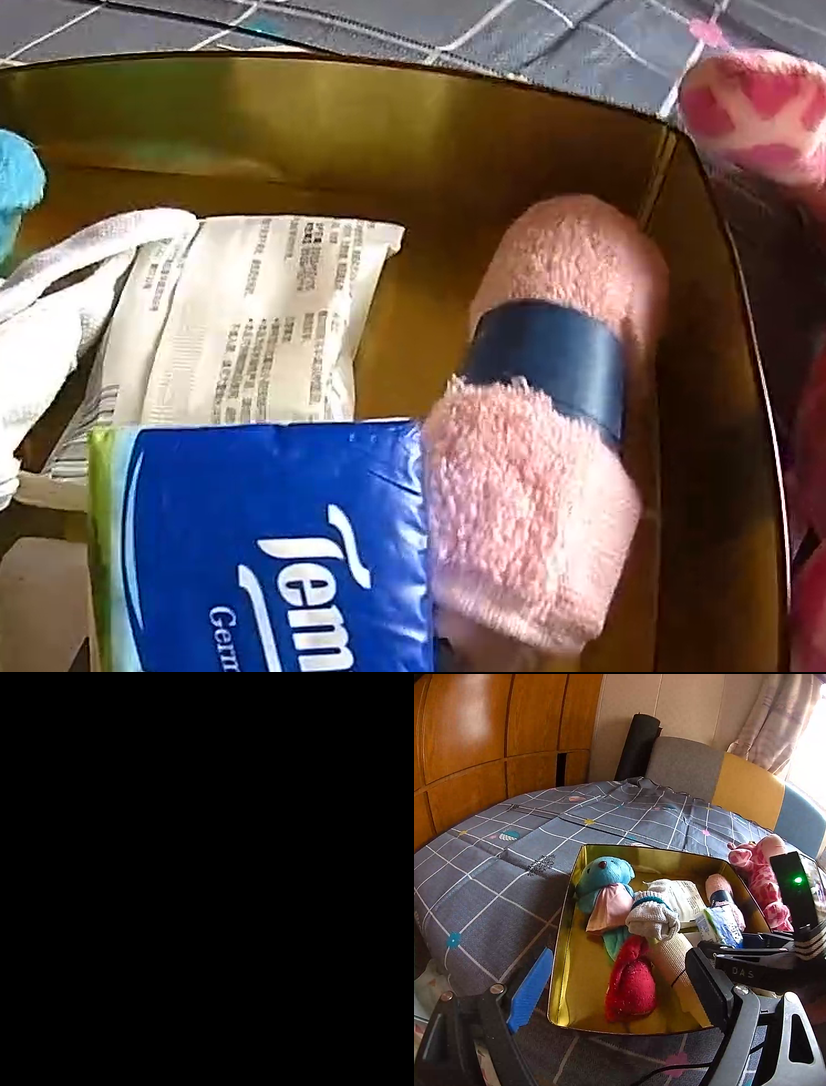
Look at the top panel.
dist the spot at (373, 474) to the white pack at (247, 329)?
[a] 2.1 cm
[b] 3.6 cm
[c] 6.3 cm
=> c
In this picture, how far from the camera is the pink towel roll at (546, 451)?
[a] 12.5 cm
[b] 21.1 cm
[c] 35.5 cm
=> a
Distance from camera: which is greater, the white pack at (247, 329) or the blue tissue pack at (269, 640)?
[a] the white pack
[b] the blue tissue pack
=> a
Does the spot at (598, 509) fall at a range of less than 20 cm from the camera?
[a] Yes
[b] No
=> a
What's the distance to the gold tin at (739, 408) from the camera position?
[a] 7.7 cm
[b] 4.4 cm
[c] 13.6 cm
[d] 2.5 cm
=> c
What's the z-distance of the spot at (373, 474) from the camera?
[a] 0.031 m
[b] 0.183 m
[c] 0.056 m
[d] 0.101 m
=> d
